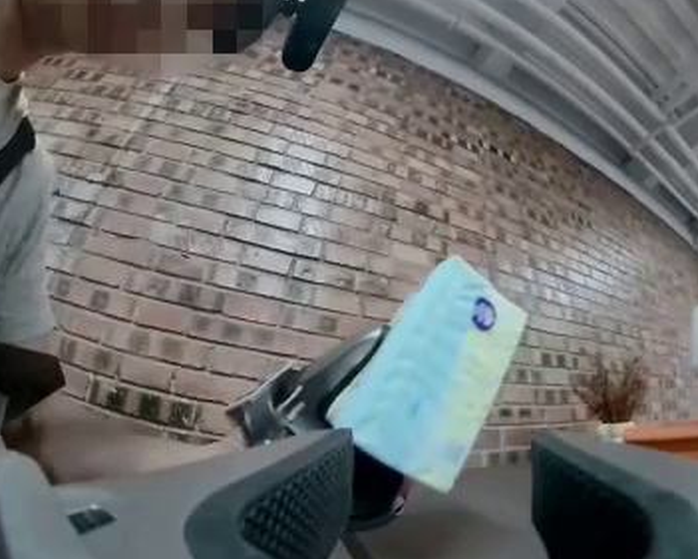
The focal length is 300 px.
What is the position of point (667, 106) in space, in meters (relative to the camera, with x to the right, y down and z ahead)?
(2.057, -1.268, 1.141)

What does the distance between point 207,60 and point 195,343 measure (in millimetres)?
897

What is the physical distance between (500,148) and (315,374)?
50.00 inches

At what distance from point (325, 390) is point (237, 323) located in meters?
0.458

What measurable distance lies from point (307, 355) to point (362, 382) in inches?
19.13

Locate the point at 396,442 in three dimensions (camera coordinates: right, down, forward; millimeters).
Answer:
(21, 83, 140)

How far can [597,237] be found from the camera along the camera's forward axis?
3.572 ft

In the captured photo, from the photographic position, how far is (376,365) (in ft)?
0.507

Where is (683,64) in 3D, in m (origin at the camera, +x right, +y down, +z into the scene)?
(1.974, -1.465, 0.897)

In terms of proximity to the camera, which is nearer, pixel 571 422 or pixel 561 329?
pixel 571 422

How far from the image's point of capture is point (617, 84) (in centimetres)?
113.1

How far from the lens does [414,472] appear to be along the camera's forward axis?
135mm

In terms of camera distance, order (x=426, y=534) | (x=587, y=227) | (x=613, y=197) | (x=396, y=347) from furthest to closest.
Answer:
1. (x=613, y=197)
2. (x=587, y=227)
3. (x=426, y=534)
4. (x=396, y=347)

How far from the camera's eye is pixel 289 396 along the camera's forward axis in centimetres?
21.0

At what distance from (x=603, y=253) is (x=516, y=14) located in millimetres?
1275

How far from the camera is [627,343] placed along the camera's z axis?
0.876 m

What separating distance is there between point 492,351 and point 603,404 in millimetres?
666

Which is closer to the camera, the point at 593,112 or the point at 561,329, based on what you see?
the point at 561,329

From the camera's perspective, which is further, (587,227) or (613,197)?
(613,197)

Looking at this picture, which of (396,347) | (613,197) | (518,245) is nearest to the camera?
(396,347)

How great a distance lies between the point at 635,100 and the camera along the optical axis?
1.039 m

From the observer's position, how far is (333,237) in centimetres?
73.6

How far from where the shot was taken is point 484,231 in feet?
2.878
